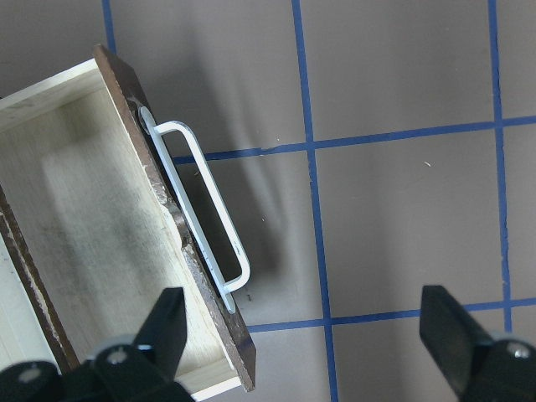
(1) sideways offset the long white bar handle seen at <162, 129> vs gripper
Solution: The off-center distance of the long white bar handle seen at <162, 129> from the gripper centerline is 115 mm left.
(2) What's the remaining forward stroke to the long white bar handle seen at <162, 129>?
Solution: The remaining forward travel before the fingers are even with the long white bar handle seen at <162, 129> is 202 mm.
